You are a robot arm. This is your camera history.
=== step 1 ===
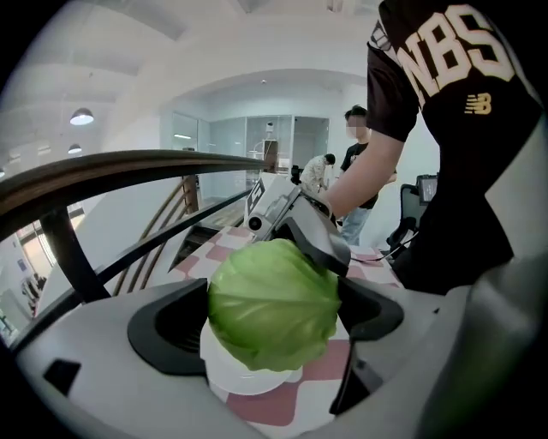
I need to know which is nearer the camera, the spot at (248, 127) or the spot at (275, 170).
spot at (275, 170)
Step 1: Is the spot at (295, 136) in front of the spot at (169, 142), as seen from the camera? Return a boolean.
false
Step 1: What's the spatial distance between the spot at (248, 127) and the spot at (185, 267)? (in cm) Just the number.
380
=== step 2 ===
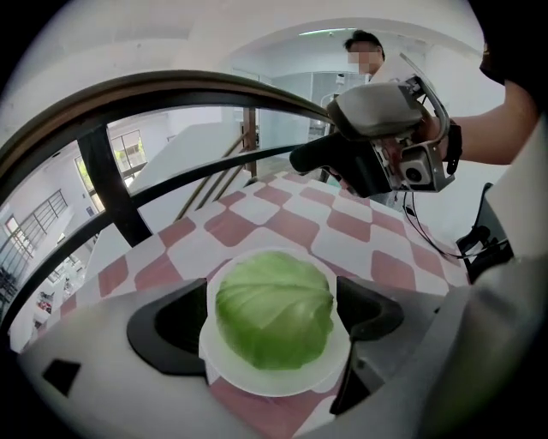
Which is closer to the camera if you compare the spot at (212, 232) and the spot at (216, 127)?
spot at (212, 232)
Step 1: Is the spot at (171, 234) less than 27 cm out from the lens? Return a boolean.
false
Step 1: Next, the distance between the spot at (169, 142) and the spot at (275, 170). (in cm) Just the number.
257
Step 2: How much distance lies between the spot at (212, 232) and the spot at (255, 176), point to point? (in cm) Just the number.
225
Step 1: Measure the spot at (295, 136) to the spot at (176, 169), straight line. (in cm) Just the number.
372
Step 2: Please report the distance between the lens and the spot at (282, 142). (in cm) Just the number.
354
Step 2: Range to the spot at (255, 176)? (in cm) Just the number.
231
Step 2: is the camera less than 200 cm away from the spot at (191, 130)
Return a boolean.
true
